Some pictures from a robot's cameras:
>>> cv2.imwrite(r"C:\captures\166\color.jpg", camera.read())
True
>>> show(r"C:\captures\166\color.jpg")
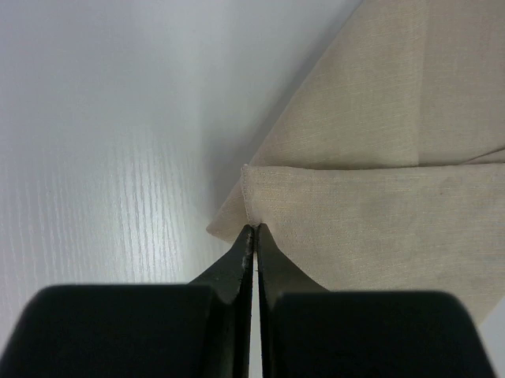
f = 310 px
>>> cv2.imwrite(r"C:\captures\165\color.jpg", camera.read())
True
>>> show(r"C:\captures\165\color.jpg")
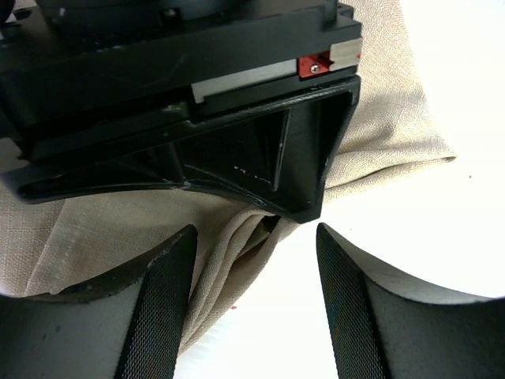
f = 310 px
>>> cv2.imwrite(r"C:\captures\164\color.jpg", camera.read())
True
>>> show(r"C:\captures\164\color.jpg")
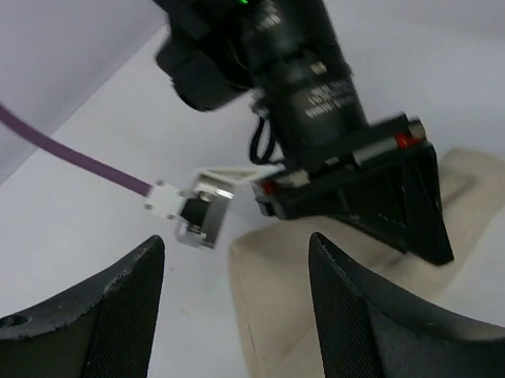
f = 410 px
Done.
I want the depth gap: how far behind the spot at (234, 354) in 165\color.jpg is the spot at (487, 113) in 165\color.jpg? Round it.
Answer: I'd say 1 inch.
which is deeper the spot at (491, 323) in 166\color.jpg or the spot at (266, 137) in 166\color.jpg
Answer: I think the spot at (491, 323) in 166\color.jpg.
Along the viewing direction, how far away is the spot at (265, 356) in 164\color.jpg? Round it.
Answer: Maybe 12 inches.
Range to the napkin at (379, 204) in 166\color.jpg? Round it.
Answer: The camera is 9 inches from the napkin at (379, 204) in 166\color.jpg.
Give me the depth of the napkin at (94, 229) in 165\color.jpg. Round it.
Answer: Its depth is about 6 inches.
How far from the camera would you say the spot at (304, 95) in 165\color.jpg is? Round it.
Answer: That's 3 inches.
